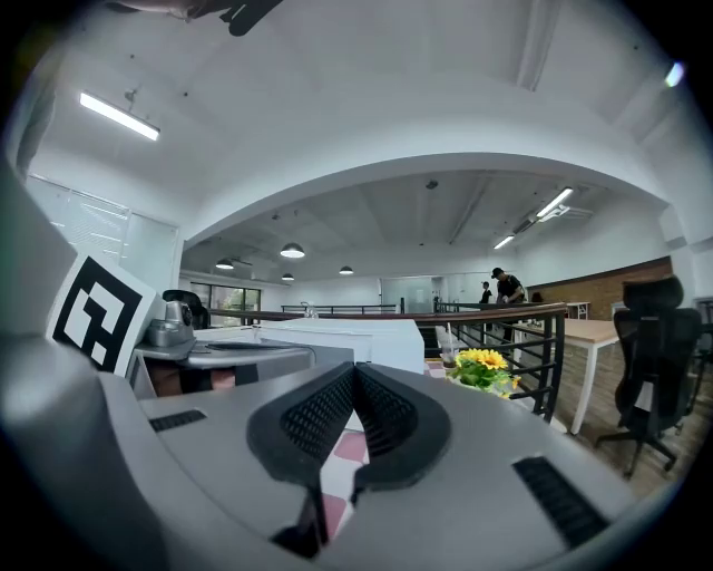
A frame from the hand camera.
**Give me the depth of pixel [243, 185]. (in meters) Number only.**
1.71

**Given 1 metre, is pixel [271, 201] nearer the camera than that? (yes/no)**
No.

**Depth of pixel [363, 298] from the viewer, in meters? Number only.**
5.15

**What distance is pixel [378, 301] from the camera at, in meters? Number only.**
5.05

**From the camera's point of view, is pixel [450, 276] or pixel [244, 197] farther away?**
pixel [450, 276]

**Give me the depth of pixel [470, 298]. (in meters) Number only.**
4.59

